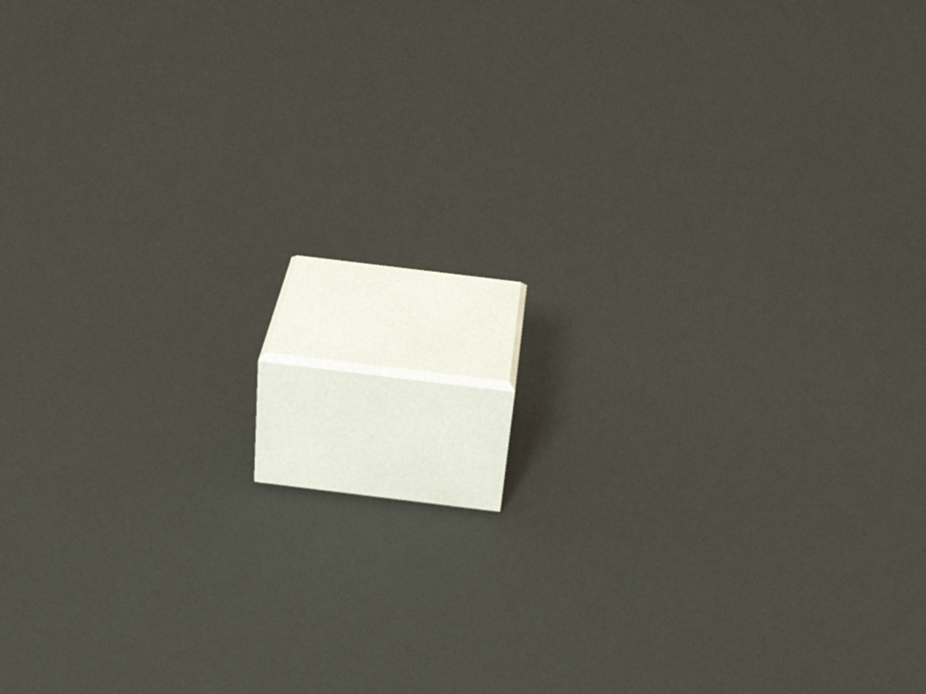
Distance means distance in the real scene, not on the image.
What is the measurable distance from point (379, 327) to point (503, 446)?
0.104 ft

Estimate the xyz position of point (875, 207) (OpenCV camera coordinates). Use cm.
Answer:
(10.1, -3.4, 46.5)

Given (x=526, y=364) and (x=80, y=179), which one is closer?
(x=526, y=364)

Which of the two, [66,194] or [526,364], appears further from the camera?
[66,194]

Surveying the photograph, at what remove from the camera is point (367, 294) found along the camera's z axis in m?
0.355

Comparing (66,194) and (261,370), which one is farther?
(66,194)

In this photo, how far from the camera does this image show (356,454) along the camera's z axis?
1.131 feet

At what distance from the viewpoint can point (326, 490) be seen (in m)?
0.350

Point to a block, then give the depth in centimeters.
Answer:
(389, 383), 33.6 centimeters

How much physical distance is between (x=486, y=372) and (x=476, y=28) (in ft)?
0.718

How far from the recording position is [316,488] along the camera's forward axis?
13.77 inches

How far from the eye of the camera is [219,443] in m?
0.361

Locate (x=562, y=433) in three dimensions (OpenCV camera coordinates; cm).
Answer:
(2.0, 1.7, 37.3)

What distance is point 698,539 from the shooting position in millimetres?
349

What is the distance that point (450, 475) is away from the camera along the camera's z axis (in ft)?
1.134

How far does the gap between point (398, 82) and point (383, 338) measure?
0.171 m

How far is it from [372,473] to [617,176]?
5.77 inches

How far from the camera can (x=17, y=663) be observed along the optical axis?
1.006 feet
